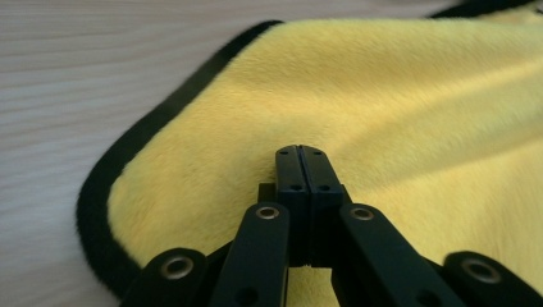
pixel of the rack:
No rack in this image
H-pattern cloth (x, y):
Not visible
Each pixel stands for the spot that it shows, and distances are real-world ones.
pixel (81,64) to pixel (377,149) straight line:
162 mm
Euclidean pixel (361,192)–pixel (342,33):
93 mm
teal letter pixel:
Teal letter not found
